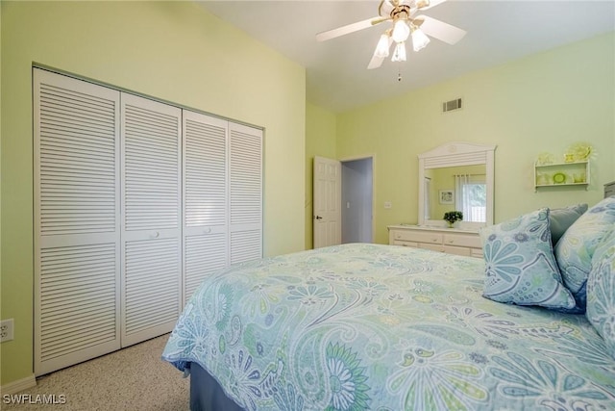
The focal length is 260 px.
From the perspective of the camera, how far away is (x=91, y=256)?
182 centimetres

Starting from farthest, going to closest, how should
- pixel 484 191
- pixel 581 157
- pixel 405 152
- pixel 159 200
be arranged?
pixel 405 152
pixel 484 191
pixel 581 157
pixel 159 200

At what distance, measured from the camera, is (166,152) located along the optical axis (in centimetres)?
221

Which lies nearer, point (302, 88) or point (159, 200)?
point (159, 200)

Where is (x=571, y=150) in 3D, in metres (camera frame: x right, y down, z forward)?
(2.77, -0.58, 2.72)

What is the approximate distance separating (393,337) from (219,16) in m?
2.99

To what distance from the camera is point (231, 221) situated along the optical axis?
105 inches

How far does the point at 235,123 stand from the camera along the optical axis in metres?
2.70

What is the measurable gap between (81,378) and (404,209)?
154 inches

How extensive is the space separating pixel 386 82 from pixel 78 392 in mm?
4298

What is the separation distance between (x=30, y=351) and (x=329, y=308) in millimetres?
1967

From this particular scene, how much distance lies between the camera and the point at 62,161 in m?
1.71

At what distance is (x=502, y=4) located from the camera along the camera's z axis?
221 centimetres

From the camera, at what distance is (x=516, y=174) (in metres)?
3.09

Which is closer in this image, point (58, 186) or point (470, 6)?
point (58, 186)

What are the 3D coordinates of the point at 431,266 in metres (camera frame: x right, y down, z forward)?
(0.69, 0.34, 1.44)

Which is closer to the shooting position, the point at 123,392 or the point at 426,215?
the point at 123,392

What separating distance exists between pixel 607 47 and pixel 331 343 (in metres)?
3.93

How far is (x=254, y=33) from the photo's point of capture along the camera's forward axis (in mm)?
2705

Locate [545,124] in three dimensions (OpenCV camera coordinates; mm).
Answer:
(2654, -901, 2895)

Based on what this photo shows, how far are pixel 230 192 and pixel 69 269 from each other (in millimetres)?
1336

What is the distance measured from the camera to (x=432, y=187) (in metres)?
3.73

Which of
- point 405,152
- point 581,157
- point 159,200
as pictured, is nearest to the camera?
point 159,200
